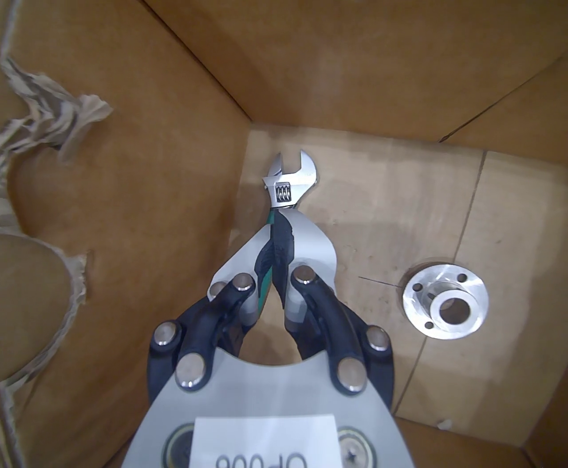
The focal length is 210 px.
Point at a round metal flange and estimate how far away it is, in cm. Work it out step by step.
Pixel: (444, 299)
Endpoints: (402, 301), (488, 301)
Span in the image = 488 - 402 = 86 px
Real span ≈ 5.6 cm
Depth = focal length × real span / span in the image = 210 × 5.6 / 86 = 13.7 cm
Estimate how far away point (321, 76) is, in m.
0.10
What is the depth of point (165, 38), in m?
0.08
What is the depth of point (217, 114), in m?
0.13
